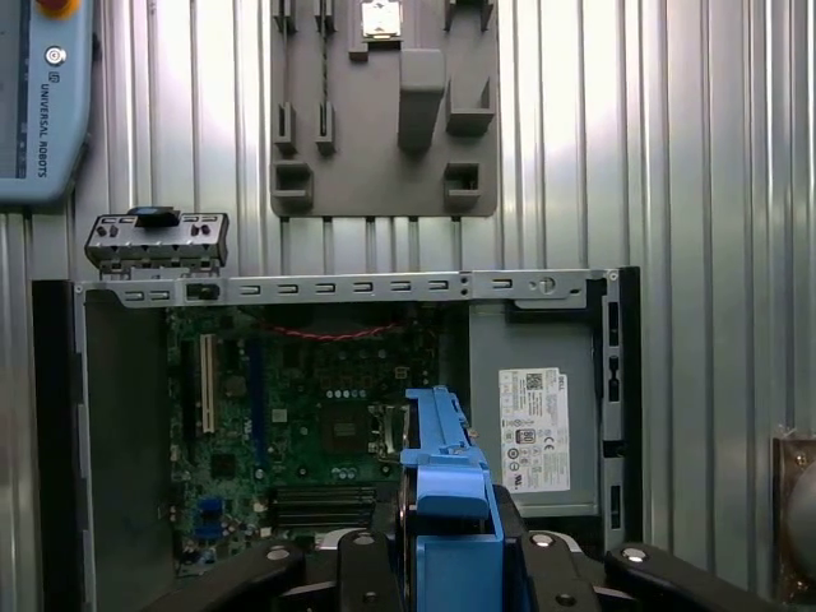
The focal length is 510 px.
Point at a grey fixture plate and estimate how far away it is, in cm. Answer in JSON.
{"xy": [381, 115], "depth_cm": 45.7}
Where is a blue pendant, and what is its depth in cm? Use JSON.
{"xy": [38, 115], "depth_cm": 42.7}
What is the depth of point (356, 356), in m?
0.451
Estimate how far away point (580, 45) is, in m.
0.467
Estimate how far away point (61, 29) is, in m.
0.426
